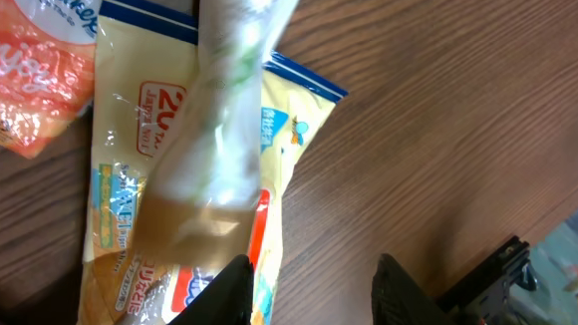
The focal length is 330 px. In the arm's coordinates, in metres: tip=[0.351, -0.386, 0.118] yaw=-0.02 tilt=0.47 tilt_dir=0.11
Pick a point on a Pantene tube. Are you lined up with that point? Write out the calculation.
Pantene tube: at (193, 226)
Going straight down, the gripper lands at: (229, 162)
Offset right in the image: about -0.021 m
Offset up in the image: about -0.034 m
Image right, in the arm's axes = (cos(yaw), sin(yaw)) = (cos(-0.02), sin(-0.02)) = (1.000, -0.020)
Image up, in the arm's axes = (-sin(yaw), cos(yaw)) = (0.020, 1.000)
Move = offset right * image right + offset up * image up = -0.021 * (1.000, -0.020) + (-0.034) * (0.020, 1.000) = (-0.022, -0.034) m
Goal = tip + move = (0.351, -0.386) + (-0.022, -0.034) = (0.329, -0.420) m
Distance to move = sqrt((-0.022)^2 + (-0.034)^2) = 0.040 m
Lined up (within 0.02 m)? 0.040 >= 0.02, so no
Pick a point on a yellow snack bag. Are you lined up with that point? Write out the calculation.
Yellow snack bag: at (137, 291)
Going straight down, the gripper lands at: (229, 162)
Offset right in the image: about -0.055 m
Offset up in the image: about -0.067 m
Image right, in the arm's axes = (cos(yaw), sin(yaw)) = (cos(-0.02), sin(-0.02)) = (1.000, -0.020)
Image up, in the arm's axes = (-sin(yaw), cos(yaw)) = (0.020, 1.000)
Move = offset right * image right + offset up * image up = -0.055 * (1.000, -0.020) + (-0.067) * (0.020, 1.000) = (-0.056, -0.066) m
Goal = tip + move = (0.351, -0.386) + (-0.056, -0.066) = (0.295, -0.452) m
Distance to move = sqrt((-0.056)^2 + (-0.066)^2) = 0.087 m
Lined up (within 0.02 m)? 0.087 >= 0.02, so no
